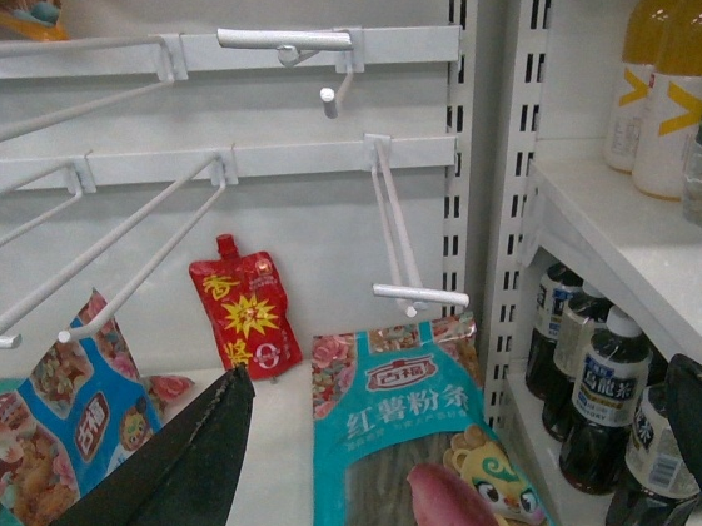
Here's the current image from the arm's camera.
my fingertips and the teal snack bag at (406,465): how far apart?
About 36.8 cm from the teal snack bag at (406,465).
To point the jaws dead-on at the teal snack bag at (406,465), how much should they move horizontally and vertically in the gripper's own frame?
To center the teal snack bag at (406,465) on the tool axis, the gripper moves 1.3 cm left and 29.5 cm down.
